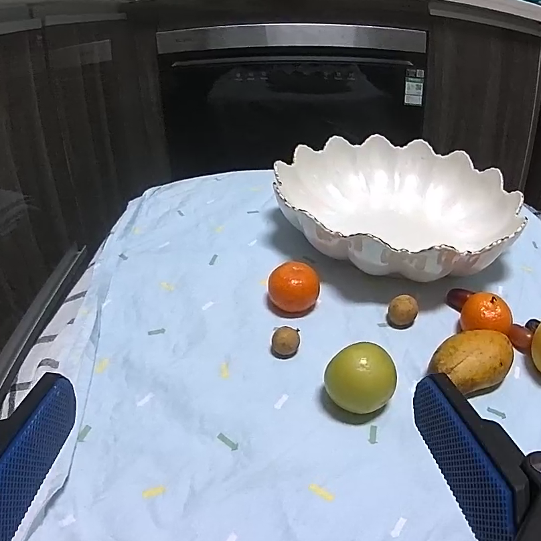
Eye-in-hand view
Between the white scalloped bowl seen at (414,213) and the green apple seen at (358,376), the one more in the foreground is the green apple.
Measured across, the tangerine seen at (291,282) comes to 4.4 cm.
In camera coordinates, the tangerine seen at (291,282) has a depth of 33.9 cm.
